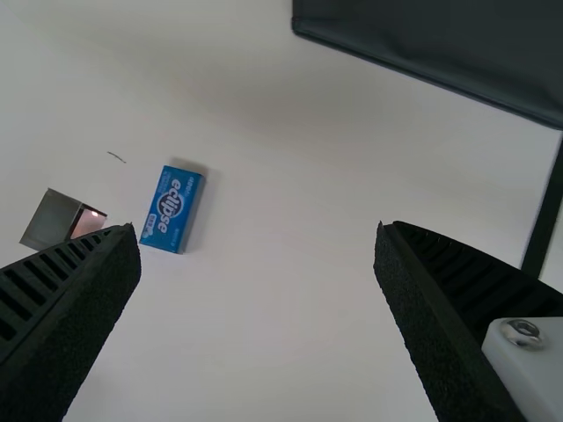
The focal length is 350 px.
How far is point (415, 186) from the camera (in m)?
0.33
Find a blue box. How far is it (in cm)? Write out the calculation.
Pixel: (179, 189)
Opposite edges: (160, 248), (185, 171)
Size in the image = sqrt((185 - 160)**2 + (248 - 171)**2) = 81 px
Real size ~ 7.4 cm
Depth = focal length * real size / size in the image = 350 * 7.4 / 81 = 32.0 cm
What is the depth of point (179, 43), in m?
0.36
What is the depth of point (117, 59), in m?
0.36
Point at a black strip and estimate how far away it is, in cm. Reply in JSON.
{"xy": [540, 237], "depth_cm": 31.9}
